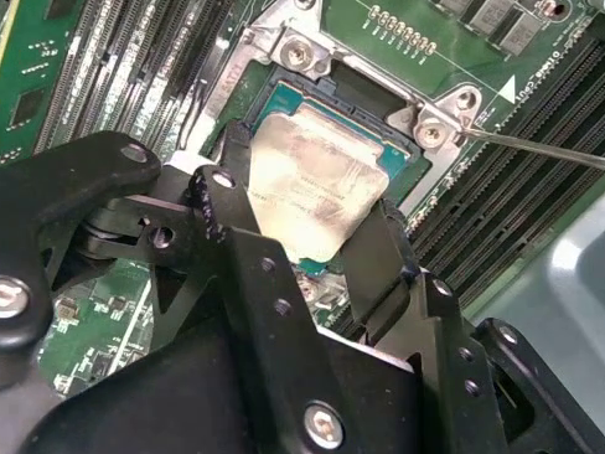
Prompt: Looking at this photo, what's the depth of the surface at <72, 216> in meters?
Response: 0.082

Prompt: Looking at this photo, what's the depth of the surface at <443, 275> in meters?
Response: 0.182

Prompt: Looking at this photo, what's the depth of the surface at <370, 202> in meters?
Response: 0.150

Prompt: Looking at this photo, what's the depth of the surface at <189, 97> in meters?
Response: 0.139

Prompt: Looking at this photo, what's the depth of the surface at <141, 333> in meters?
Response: 0.192

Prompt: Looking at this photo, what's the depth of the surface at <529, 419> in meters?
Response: 0.101

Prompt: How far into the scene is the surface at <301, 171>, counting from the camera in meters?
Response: 0.144

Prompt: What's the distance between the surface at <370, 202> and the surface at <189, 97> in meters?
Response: 0.062

